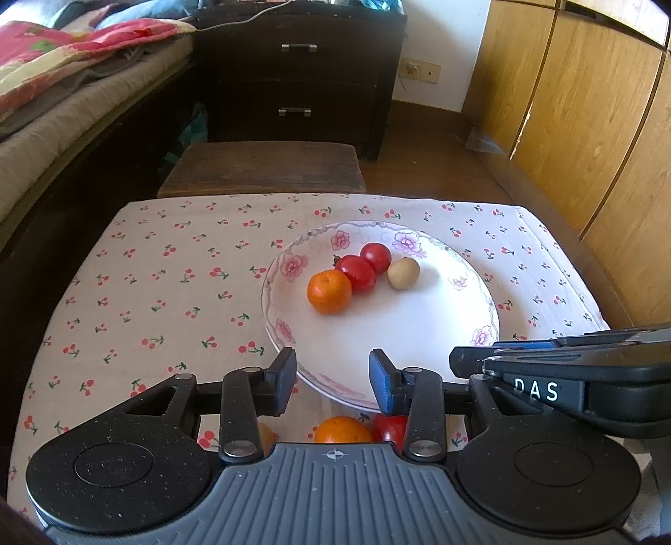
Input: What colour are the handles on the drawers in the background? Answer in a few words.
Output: Silver
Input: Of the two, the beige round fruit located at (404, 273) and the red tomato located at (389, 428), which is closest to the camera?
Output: The red tomato is in front.
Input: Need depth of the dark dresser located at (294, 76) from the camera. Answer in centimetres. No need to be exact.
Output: I'd say 72 centimeters.
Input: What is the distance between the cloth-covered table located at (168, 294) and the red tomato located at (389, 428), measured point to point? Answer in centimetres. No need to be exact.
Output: I get 21 centimeters.
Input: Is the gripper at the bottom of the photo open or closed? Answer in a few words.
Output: It is open.
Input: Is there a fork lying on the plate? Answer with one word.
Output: No
